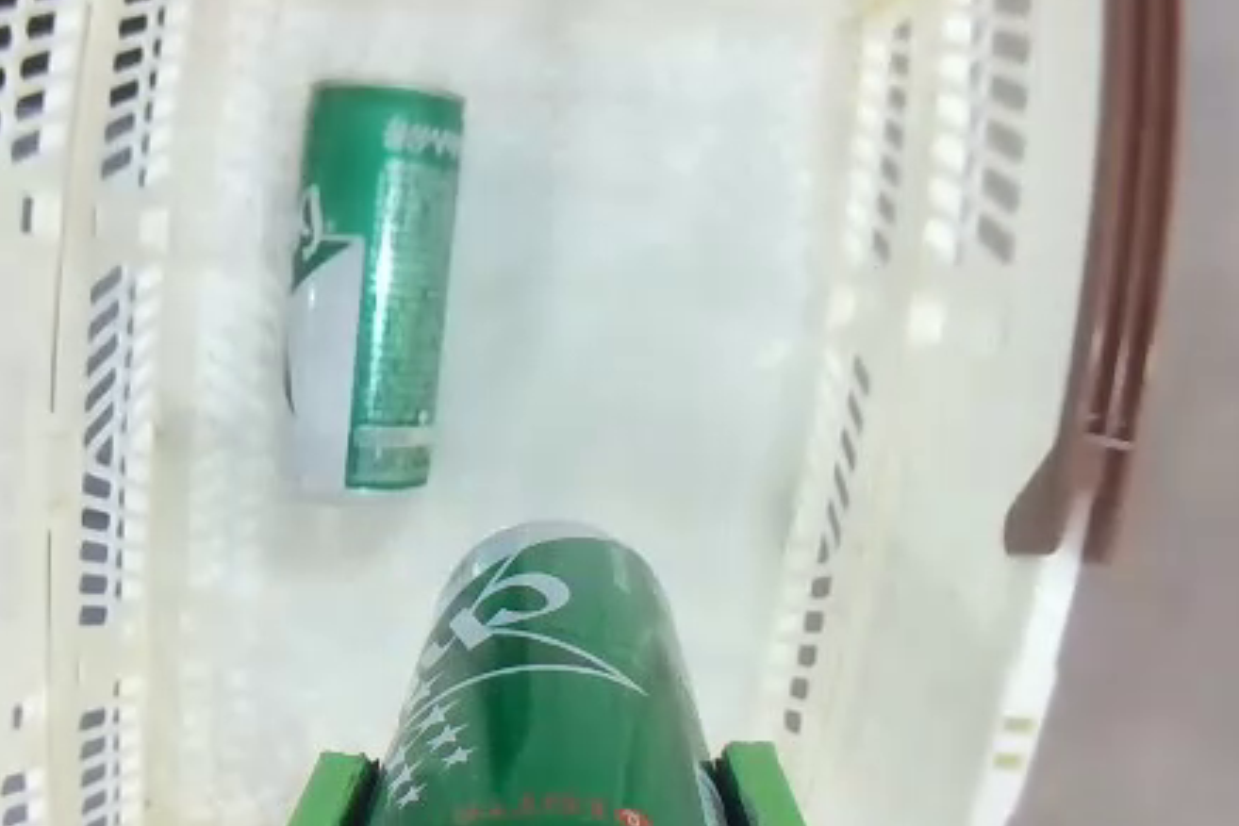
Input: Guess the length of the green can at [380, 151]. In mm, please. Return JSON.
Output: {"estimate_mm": 125}
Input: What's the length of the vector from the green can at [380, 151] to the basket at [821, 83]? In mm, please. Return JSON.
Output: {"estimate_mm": 156}
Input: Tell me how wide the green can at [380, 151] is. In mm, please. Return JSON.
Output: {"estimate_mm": 48}
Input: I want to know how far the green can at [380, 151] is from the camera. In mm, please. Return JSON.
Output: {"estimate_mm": 295}
